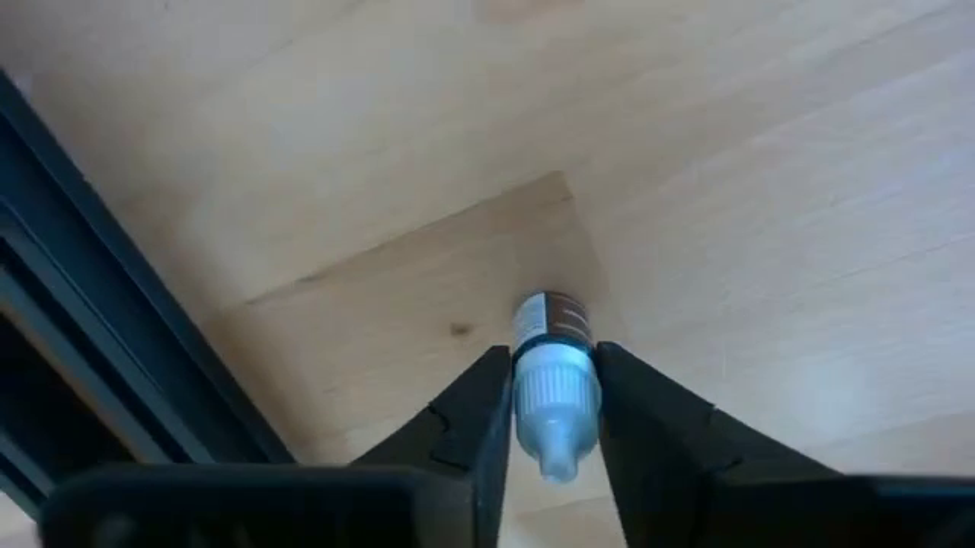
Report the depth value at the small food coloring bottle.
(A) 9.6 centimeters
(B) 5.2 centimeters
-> (A) 9.6 centimeters
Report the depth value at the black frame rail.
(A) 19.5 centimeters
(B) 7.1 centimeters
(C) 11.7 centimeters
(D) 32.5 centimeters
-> (C) 11.7 centimeters
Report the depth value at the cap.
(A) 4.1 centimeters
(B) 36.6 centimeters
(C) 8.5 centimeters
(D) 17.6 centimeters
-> (C) 8.5 centimeters
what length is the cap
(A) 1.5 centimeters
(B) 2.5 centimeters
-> (B) 2.5 centimeters
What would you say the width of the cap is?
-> 1.4 centimeters.
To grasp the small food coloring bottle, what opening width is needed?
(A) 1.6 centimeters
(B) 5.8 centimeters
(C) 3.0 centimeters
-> (A) 1.6 centimeters
